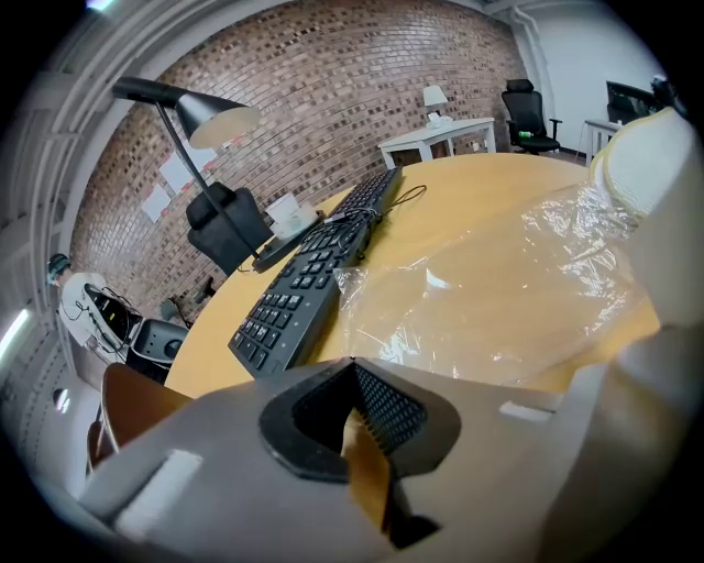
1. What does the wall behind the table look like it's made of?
It looks like it's made of brick.
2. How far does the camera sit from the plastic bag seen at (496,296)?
9.4 centimetres
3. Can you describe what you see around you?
I'm looking over a yellowish tabletop that holds a black keyboard, a desk lamp, a small white container and a clear, crinkled sheet or bag. Behind it are a brick wall, black office chairs and a small white table with a lamp on it. A person wearing a backpack-like device and something on their head stands off to the left.
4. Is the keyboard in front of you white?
No, it's black.
